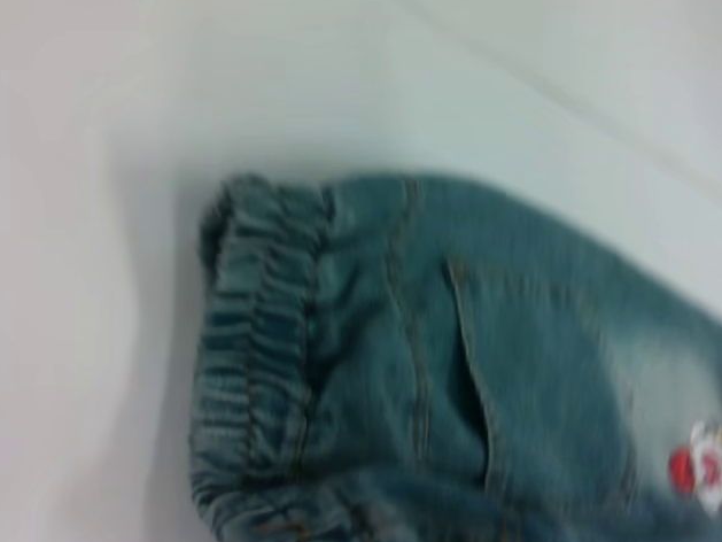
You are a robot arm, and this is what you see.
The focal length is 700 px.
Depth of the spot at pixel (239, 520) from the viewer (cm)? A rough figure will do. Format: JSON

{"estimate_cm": 21}

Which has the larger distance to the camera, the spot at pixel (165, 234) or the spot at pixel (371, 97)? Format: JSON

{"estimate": "spot at pixel (371, 97)"}

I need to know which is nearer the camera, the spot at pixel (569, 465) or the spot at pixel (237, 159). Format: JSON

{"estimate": "spot at pixel (237, 159)"}

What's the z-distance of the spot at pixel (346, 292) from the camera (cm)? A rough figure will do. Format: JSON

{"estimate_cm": 28}

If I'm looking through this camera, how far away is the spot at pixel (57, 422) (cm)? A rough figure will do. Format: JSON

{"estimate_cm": 20}

